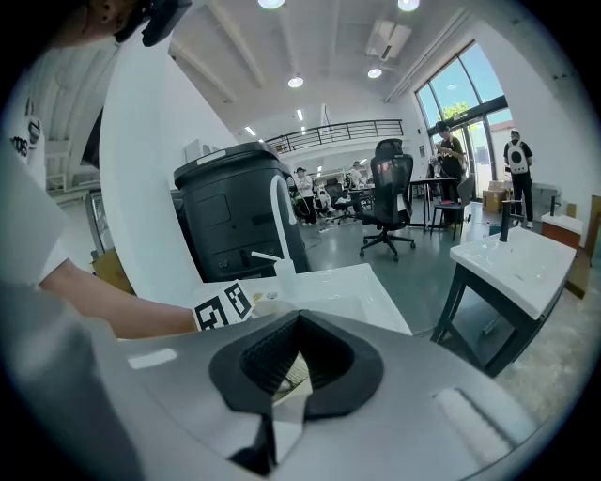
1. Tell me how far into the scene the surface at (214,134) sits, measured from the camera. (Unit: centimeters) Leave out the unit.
184.2
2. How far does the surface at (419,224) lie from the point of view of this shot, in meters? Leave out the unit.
1.882
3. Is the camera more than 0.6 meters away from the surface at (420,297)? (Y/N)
Y.
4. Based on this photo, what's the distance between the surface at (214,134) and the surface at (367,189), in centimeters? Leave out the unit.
342.4
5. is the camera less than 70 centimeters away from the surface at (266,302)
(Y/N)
Y.
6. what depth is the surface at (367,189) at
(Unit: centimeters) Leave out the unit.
318.1
